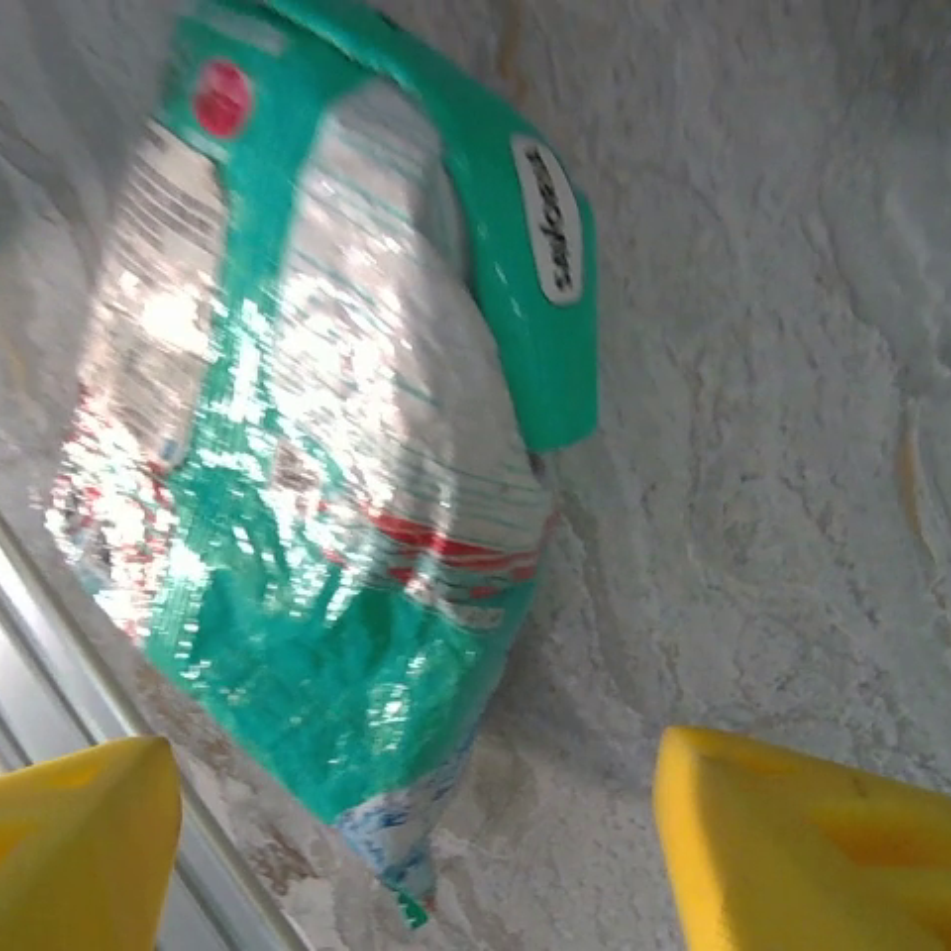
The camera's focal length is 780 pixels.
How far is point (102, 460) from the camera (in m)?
0.16
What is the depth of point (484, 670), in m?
0.12
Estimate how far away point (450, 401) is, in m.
0.10
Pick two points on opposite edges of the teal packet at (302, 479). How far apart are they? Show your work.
Real span ≈ 12.1 cm
Opposite edges: (223, 724), (441, 55)
Apparent span = √((441 - 223)² + (724 - 55)²) = 704 px
